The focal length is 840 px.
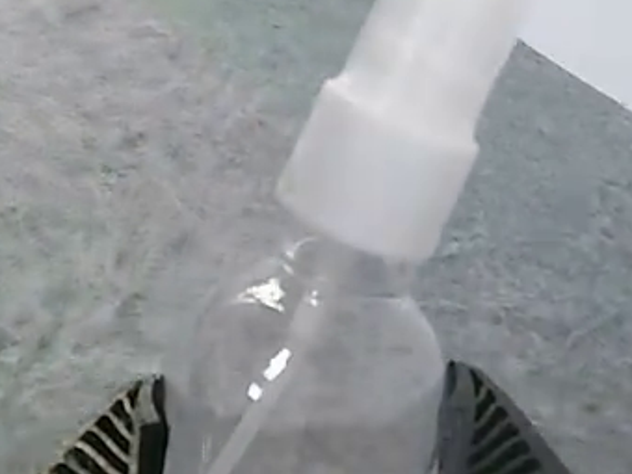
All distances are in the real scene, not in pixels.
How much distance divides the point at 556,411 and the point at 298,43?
24.4cm

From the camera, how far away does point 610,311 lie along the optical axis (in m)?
0.35

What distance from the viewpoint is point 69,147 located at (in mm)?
355

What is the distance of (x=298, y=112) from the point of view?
0.41 meters

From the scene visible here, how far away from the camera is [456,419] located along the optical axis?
121mm

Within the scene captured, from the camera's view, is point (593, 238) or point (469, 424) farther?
point (593, 238)

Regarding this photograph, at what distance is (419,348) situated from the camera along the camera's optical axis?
0.13m

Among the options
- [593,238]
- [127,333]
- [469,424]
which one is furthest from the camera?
[593,238]

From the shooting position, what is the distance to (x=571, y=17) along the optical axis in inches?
18.94

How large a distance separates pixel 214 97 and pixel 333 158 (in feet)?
0.98

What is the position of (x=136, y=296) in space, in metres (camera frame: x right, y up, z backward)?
(-0.064, -0.021, -0.303)

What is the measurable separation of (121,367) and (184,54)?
0.20 meters

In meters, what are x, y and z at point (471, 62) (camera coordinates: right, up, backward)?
(0.020, 0.023, -0.110)

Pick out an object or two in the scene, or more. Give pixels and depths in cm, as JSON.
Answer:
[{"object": "spray-topped bottle", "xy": [324, 318], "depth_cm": 12.2}]

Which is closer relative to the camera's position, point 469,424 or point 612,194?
point 469,424

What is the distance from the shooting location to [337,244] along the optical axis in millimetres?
117

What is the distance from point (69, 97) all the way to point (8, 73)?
0.102 ft

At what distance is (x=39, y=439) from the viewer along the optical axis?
10.09 inches
